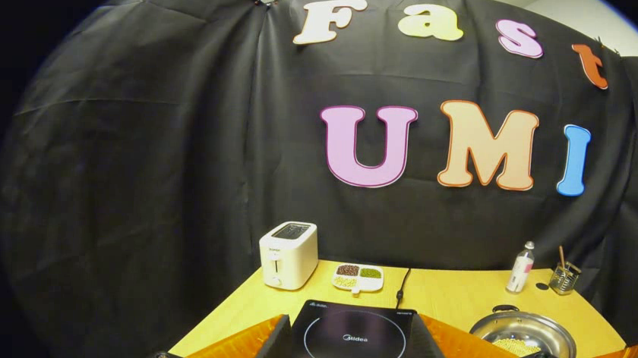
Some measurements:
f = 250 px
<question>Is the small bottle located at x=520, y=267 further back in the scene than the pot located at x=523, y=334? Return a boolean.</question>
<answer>True</answer>
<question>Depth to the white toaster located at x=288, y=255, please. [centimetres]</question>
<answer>56.7 centimetres</answer>
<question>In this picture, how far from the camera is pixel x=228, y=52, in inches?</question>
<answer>29.4 inches</answer>
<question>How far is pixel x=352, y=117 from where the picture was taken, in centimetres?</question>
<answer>74.7 centimetres</answer>
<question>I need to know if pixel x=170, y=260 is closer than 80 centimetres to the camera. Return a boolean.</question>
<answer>True</answer>
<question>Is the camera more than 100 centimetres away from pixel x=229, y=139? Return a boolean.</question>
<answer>False</answer>
